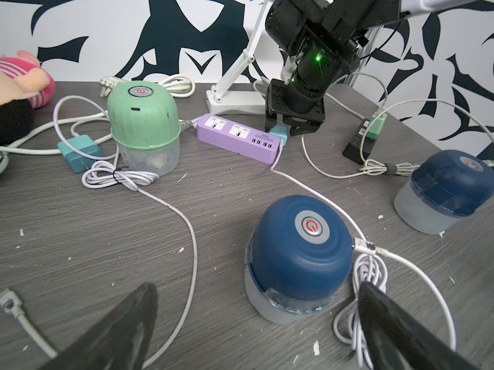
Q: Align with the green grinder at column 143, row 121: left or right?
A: left
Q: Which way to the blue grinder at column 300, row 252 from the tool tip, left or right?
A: right
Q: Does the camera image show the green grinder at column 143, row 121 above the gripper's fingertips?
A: yes
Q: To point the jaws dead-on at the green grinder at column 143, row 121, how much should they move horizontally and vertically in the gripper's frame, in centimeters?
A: left 13.3 cm and up 3.2 cm
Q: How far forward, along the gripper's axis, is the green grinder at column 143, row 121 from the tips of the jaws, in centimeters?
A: roughly 19.4 cm
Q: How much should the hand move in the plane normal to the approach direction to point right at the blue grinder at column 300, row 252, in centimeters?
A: right 3.7 cm and down 3.1 cm
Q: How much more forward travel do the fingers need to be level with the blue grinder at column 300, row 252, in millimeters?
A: roughly 54 mm
